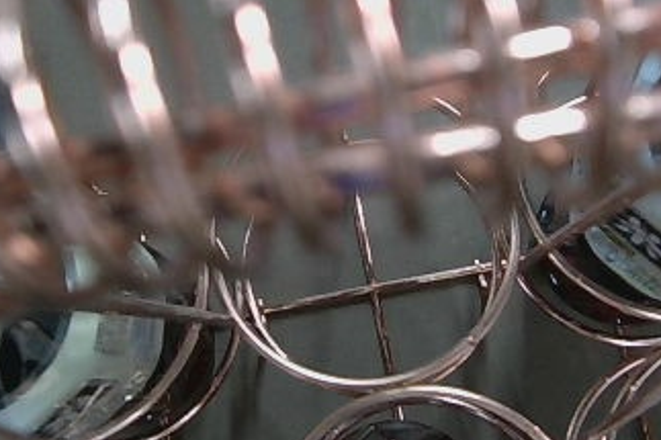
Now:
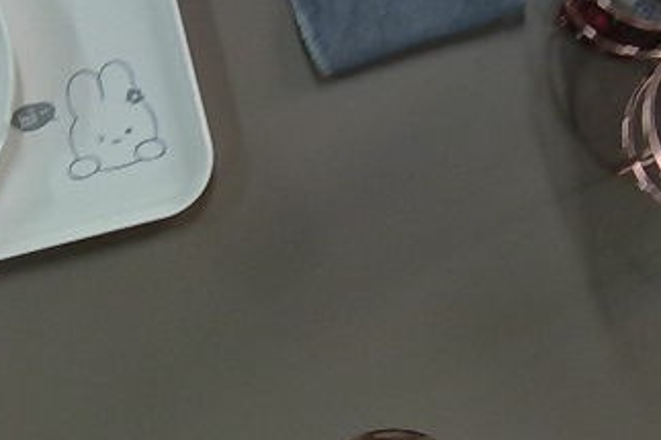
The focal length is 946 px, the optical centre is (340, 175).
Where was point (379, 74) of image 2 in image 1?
out of view
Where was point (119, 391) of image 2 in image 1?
out of view
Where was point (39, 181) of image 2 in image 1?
out of view
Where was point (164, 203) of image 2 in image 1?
out of view
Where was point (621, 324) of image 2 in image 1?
out of view
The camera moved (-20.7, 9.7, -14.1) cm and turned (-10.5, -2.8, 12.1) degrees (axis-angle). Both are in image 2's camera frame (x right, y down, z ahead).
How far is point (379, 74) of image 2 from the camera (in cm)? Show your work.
In image 1: out of view, so can't triangulate
Depth by eye ≈ 53.5 cm
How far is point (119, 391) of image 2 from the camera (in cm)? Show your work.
In image 1: out of view, so can't triangulate
Depth by eye ≈ 54.4 cm
